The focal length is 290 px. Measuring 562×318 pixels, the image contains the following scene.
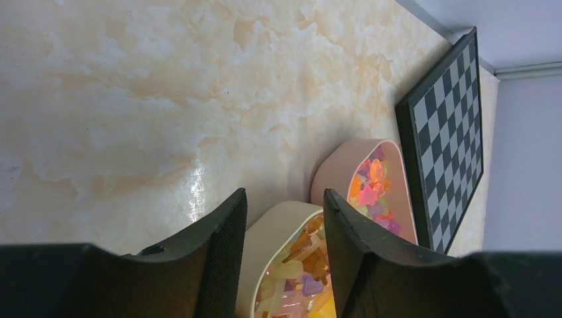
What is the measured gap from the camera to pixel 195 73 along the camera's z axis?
171 millimetres

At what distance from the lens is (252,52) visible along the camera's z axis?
0.199 metres

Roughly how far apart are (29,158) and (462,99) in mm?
551

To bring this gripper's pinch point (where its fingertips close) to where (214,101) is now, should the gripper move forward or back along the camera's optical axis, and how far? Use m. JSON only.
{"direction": "forward", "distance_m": 0.032}

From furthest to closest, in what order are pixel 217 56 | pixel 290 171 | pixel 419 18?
1. pixel 419 18
2. pixel 290 171
3. pixel 217 56

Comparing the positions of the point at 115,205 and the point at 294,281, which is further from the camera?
the point at 294,281

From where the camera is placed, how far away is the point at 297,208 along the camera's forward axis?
0.205 m

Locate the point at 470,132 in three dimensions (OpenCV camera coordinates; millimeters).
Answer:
(350, -51, 536)

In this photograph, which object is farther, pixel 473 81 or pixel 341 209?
pixel 473 81

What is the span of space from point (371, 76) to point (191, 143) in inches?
8.58

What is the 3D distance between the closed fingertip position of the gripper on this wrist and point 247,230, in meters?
0.068

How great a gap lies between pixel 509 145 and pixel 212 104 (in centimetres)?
91.7

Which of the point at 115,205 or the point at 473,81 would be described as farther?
the point at 473,81

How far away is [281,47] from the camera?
0.217 m

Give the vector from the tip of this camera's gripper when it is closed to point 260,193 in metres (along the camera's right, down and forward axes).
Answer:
(-0.019, 0.007, 0.066)

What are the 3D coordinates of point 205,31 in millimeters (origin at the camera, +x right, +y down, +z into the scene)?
(-48, -77, 173)

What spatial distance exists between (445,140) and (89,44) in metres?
0.452

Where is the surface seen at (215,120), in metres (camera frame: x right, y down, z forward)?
(-0.045, -0.024, 0.184)

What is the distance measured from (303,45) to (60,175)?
186mm

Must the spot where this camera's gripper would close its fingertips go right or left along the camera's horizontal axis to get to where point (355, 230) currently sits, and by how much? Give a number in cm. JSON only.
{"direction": "right", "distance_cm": 2.2}

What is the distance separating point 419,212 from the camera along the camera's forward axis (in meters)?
0.415

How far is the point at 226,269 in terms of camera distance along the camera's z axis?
0.093m

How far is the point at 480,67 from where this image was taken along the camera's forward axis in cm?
62.8

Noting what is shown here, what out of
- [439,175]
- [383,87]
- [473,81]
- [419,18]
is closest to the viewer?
[383,87]

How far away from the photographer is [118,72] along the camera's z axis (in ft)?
0.468

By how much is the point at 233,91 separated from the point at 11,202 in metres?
0.125

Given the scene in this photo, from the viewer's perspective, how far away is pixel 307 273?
0.215m
